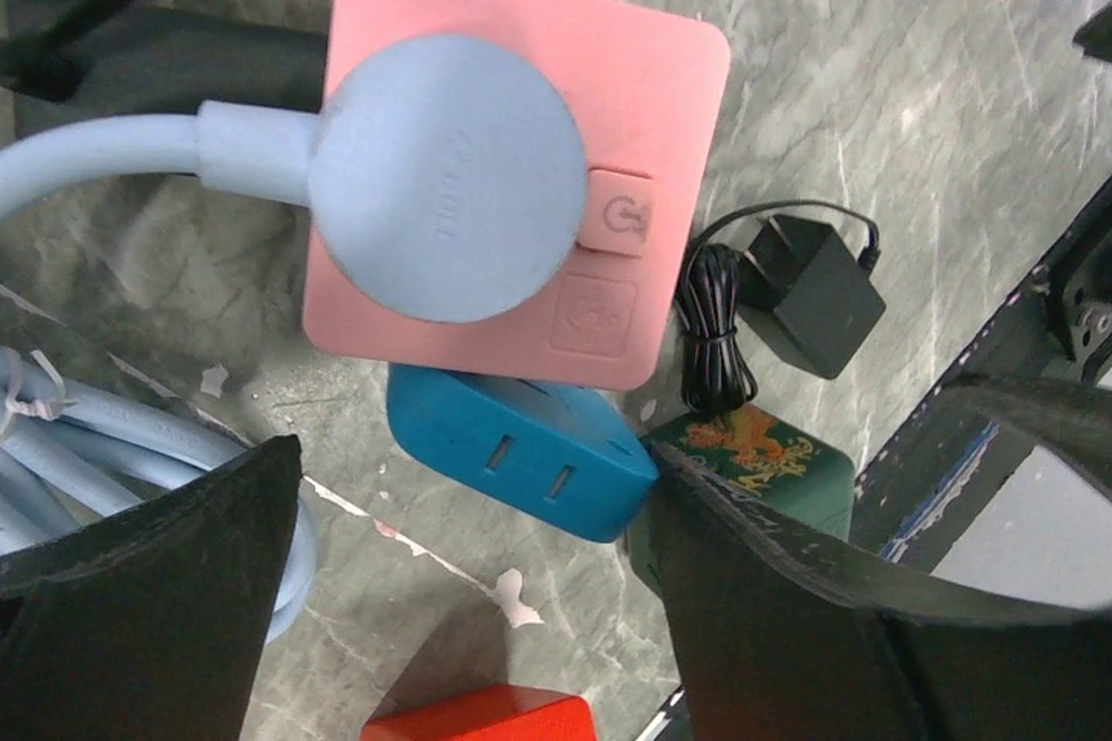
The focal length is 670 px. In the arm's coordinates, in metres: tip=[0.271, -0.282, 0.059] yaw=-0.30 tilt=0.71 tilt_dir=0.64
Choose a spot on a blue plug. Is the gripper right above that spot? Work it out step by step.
Blue plug: pixel (530, 440)
Going straight down, the gripper lands at: (471, 452)
Offset right in the picture ≈ -0.003 m
Offset up in the picture ≈ 0.017 m
Picture right, in the arm's axes = (cos(yaw), sin(yaw)) = (cos(-0.30), sin(-0.30)) = (0.955, -0.296)
Picture up, in the arm's axes = (-sin(yaw), cos(yaw)) = (0.296, 0.955)
Move = offset right · picture right + offset up · picture up = -0.003 · (0.955, -0.296) + 0.017 · (0.296, 0.955) = (0.002, 0.017) m
New position = tip + move = (0.271, -0.282) + (0.002, 0.017) = (0.273, -0.265) m
Distance to move = √(0.002² + 0.017²) = 0.017 m
Lined up (within 0.02 m)? 0.017 < 0.02, so yes
